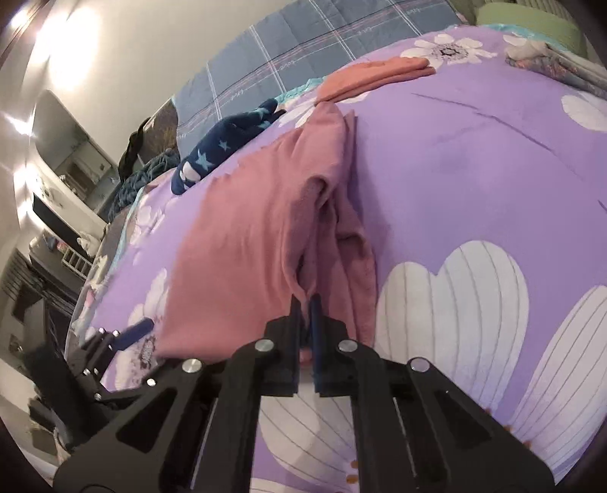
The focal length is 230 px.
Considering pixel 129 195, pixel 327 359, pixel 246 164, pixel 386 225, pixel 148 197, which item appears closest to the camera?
pixel 327 359

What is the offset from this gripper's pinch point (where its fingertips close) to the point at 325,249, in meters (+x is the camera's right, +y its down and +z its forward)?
(0.011, -0.032, 0.009)

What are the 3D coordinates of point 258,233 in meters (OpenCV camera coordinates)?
(-0.033, -0.006, 0.168)

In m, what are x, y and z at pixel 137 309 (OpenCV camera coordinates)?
(-0.271, 0.112, 0.297)

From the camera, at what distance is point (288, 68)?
2.522ft

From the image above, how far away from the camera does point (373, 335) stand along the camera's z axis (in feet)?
0.360

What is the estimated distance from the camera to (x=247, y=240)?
172mm

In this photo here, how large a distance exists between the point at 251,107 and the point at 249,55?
29.3cm

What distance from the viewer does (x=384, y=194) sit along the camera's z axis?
150mm

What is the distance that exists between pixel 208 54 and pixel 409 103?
1310 millimetres

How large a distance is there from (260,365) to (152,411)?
0.041m

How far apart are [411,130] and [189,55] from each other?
56.68 inches

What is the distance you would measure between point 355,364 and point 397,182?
0.407ft

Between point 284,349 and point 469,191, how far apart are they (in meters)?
0.130

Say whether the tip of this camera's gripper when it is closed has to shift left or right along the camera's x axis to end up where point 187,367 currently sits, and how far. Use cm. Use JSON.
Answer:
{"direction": "left", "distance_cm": 4.1}

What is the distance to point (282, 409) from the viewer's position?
0.111 metres

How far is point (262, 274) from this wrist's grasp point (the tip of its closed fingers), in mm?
38

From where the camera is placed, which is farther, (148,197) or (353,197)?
(148,197)

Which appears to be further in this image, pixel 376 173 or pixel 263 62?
pixel 263 62

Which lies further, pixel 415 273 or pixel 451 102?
pixel 451 102

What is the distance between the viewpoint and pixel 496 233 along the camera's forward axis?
90mm

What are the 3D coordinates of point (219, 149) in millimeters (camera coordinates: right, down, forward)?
(-179, -193, 447)

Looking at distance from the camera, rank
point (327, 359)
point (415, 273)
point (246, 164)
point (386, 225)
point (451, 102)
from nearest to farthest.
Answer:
point (327, 359) < point (415, 273) < point (386, 225) < point (451, 102) < point (246, 164)

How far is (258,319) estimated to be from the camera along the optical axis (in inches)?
5.40

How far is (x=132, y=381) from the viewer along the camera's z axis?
201 mm

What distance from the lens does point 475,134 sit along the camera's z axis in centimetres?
12.3

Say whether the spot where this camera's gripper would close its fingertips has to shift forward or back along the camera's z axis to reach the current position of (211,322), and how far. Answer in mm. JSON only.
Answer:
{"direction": "forward", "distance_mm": 26}
